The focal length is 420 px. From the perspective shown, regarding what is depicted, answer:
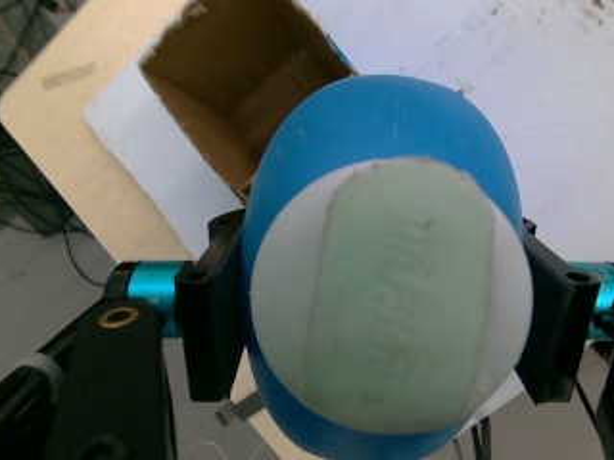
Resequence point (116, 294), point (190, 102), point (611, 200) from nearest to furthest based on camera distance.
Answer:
point (116, 294), point (190, 102), point (611, 200)

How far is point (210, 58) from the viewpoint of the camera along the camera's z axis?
310 mm

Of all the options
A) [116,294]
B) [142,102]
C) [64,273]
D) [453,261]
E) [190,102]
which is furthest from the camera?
[64,273]

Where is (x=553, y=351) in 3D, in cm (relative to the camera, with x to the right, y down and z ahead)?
(4.7, 2.3, 7.6)

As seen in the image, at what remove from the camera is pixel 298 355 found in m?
0.067

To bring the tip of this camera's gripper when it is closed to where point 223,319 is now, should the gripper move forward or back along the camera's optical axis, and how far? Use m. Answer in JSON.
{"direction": "back", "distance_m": 0.030}

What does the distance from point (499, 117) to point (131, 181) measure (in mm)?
370

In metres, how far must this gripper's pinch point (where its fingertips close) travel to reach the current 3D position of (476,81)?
0.322

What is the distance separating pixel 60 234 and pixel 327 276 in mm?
1353

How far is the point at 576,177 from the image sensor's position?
35.8 centimetres

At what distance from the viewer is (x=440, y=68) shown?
37.1 cm

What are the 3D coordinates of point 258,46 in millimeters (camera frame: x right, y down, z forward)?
(-39, -148, 339)

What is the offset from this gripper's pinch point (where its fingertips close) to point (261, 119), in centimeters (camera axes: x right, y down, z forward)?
(-5.9, -11.3, 28.9)

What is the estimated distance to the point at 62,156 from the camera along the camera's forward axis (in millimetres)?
458

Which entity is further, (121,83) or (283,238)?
(121,83)

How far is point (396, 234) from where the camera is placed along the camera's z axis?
6.2 centimetres

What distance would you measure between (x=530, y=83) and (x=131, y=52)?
38.7 cm

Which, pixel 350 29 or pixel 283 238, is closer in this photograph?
pixel 283 238

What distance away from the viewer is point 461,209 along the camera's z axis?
6.1cm

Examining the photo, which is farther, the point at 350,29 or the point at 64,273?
the point at 64,273

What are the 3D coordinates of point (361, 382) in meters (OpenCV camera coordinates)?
(0.009, 0.024, 0.065)

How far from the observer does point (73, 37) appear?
0.442 meters

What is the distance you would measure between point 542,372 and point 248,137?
35.7 centimetres

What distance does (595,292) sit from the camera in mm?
72

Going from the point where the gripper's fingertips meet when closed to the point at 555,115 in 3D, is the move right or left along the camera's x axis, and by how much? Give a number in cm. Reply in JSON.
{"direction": "right", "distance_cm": 20.5}

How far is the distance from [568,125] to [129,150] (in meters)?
0.424
